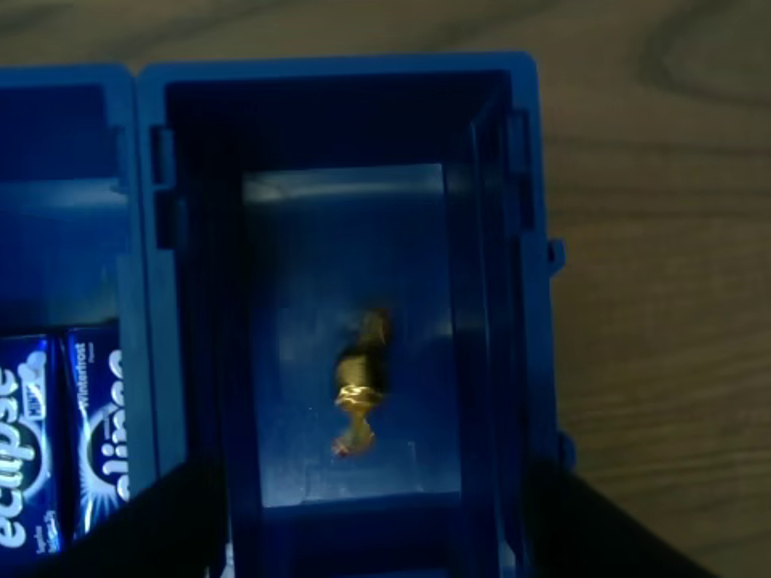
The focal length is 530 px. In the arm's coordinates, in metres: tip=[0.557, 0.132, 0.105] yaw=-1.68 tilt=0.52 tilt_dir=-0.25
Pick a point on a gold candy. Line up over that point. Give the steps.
Gold candy: at (362, 381)
Going straight down, the gripper lands at: (360, 380)
Error right in the picture ≈ 0.000 m
Error up in the picture ≈ 0.000 m
Picture right, in the arm's axes = (cos(yaw), sin(yaw)) = (cos(-1.68), sin(-1.68)) = (-0.109, -0.994)
Picture up, in the arm's axes = (-sin(yaw), cos(yaw)) = (0.994, -0.109)
Move = error right · picture right + error up · picture up = 0.000 · (-0.109, -0.994) + 0.000 · (0.994, -0.109) = (0.000, 0.000) m
Target = tip + move = (0.557, 0.132) + (0.000, 0.000) = (0.557, 0.132) m
Distance to move = √(0.000² + 0.000²) = 0.000 m
Lined up before moving (within 0.02 m)? 0.000 < 0.02, so yes
